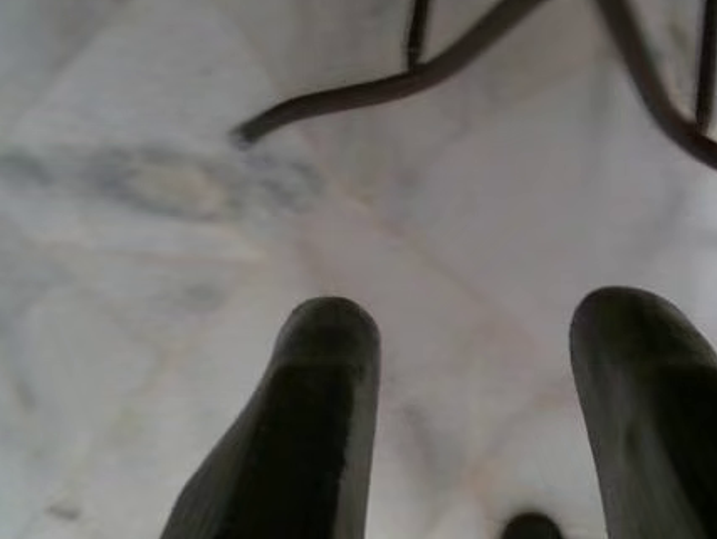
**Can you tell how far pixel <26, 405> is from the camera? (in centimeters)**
approx. 71.8 cm

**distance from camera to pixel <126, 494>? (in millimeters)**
approx. 682 mm

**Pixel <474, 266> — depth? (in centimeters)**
approx. 66.7 cm

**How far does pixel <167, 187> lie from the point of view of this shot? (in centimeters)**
approx. 75.3 cm

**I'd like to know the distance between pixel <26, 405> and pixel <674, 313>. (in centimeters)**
approx. 74.4 cm

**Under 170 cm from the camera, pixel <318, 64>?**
yes

